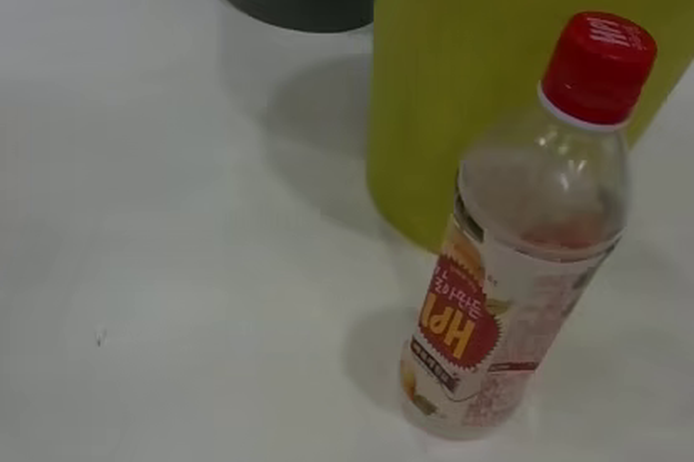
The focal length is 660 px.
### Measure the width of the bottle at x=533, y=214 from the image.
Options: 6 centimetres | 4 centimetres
6 centimetres

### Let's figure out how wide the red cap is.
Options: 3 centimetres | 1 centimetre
3 centimetres

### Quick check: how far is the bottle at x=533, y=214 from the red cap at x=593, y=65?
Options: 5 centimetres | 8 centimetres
5 centimetres

